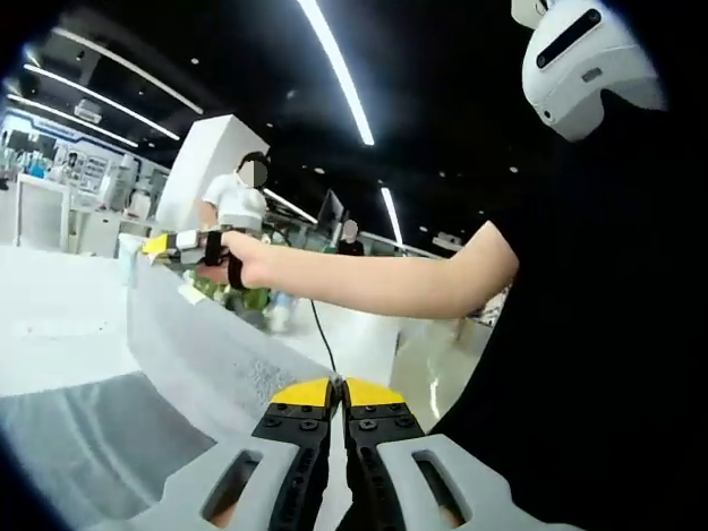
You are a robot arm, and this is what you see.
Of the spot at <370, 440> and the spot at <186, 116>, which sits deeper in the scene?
the spot at <186, 116>

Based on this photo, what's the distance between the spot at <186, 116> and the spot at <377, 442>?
about 16.2 feet

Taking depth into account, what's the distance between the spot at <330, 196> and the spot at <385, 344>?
about 4.3 feet

